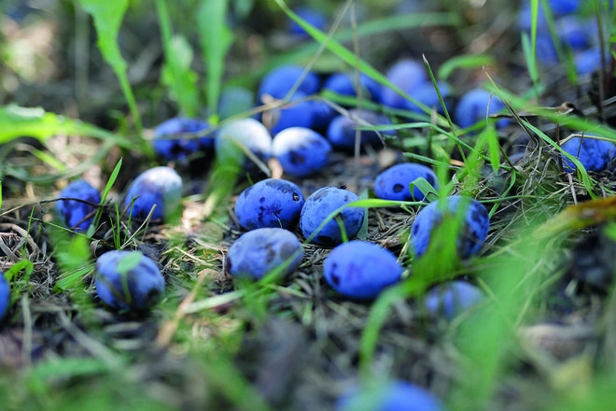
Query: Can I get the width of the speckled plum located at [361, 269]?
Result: 1.0in
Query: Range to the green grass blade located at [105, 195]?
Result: 13.0in
